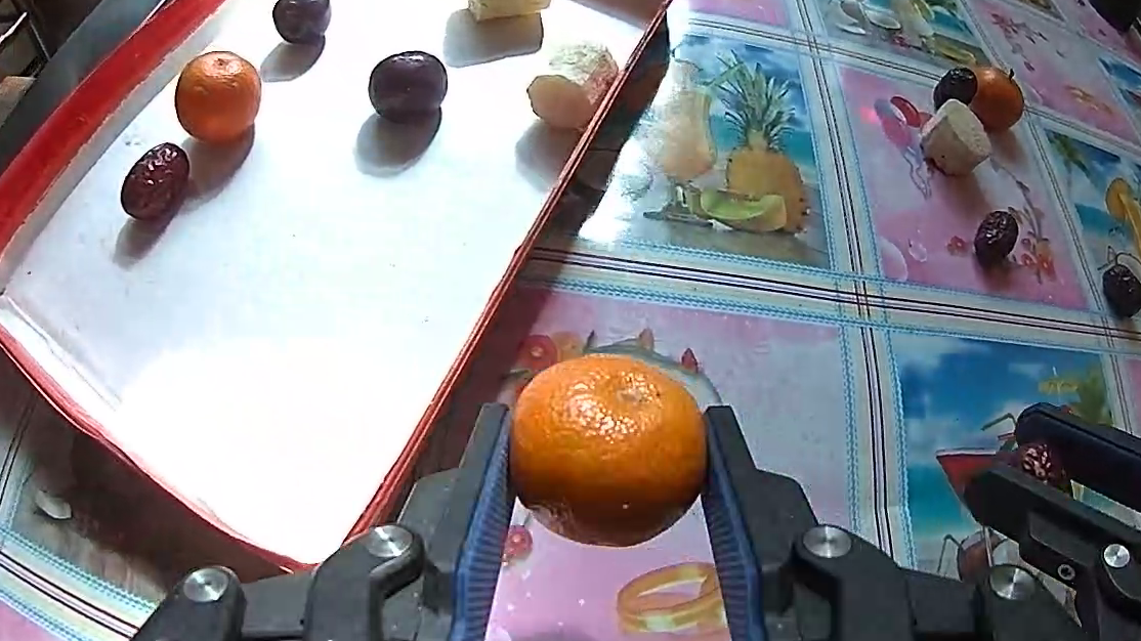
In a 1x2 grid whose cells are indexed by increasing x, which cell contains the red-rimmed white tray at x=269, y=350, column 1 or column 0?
Column 0
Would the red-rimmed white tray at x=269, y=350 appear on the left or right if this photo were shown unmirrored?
Left
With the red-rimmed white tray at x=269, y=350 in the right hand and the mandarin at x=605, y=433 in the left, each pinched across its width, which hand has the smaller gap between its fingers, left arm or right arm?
Left arm
